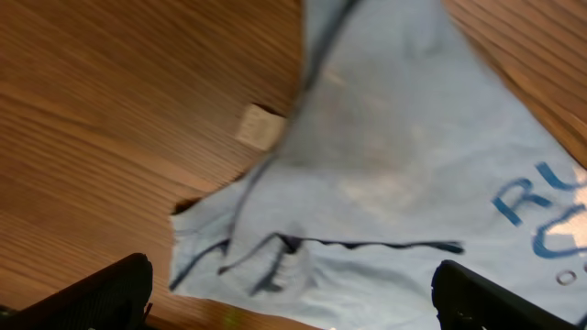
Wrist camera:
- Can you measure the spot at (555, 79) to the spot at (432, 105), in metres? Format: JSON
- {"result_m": 0.065}
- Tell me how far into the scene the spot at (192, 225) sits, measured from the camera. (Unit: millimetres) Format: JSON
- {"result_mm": 235}
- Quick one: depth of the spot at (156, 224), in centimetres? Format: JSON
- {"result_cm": 23.6}
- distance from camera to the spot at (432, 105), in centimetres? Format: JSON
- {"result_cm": 17.4}
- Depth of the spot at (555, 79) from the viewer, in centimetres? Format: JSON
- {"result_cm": 16.2}
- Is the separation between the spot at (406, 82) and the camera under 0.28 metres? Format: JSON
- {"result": true}
